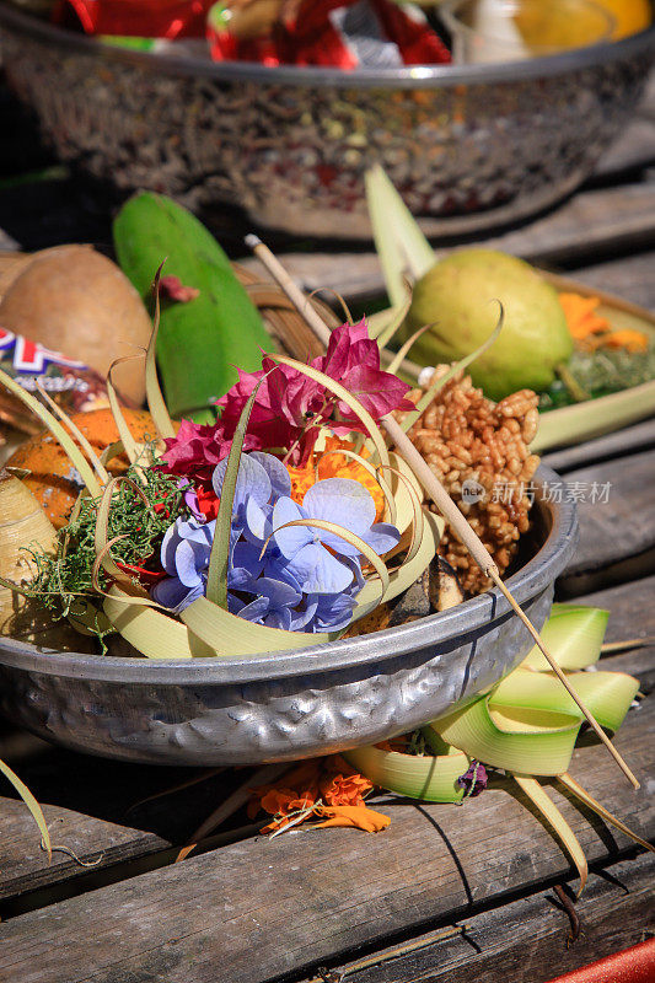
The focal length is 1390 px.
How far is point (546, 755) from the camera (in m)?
0.55
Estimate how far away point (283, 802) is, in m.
0.55
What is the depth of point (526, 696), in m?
0.57
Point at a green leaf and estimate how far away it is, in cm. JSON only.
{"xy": [225, 510], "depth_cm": 48.7}
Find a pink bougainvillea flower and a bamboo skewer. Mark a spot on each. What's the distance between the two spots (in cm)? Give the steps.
Pink bougainvillea flower: at (291, 407), depth ~ 52.7 cm
Bamboo skewer: at (433, 490), depth ~ 51.7 cm
Gap in the image plane ~ 6.2 cm
Depth gap = 52.7 - 51.7 = 1.0 cm
Total distance = sqrt(gap in the image plane**2 + depth gap**2) = sqrt(6.2**2 + 1.0**2) = 6.3 cm
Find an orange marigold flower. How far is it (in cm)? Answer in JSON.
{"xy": [334, 471], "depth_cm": 53.9}
